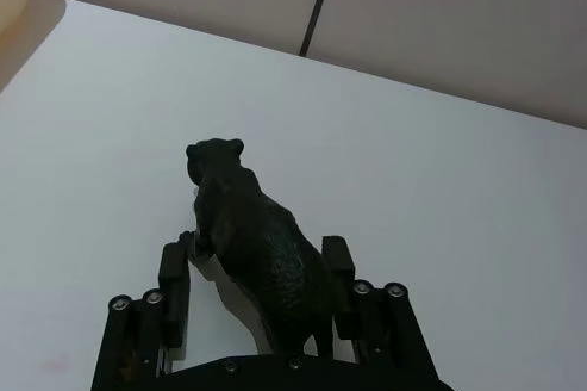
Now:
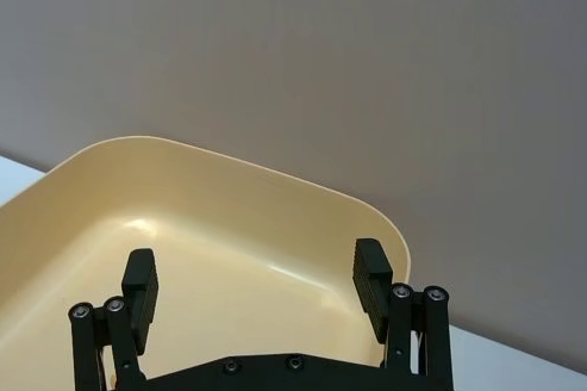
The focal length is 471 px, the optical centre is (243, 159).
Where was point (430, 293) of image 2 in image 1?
on the gripper
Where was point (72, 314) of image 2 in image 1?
on the gripper
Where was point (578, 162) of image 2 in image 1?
out of view
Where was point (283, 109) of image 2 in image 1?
out of view
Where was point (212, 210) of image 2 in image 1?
out of view
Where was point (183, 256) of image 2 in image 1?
out of view
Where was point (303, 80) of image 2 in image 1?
out of view
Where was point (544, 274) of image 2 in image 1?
out of view
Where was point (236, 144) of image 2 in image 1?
out of view
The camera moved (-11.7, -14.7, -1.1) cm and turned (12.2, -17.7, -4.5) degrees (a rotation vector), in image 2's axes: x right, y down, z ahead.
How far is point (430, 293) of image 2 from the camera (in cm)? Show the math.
Match in image 1: it moves with the camera, so can't triangulate
Depth by eye ≈ 14.9 cm
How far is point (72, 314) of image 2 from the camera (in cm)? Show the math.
Match in image 1: it moves with the camera, so can't triangulate
Depth by eye ≈ 14.9 cm
